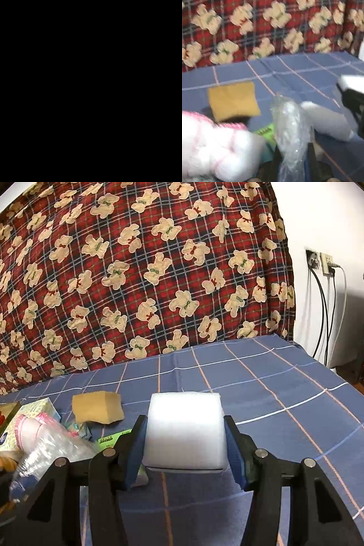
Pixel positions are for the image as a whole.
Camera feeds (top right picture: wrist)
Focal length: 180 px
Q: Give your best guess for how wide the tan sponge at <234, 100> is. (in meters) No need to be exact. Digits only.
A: 0.04
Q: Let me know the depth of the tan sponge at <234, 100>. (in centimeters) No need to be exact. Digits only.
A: 20
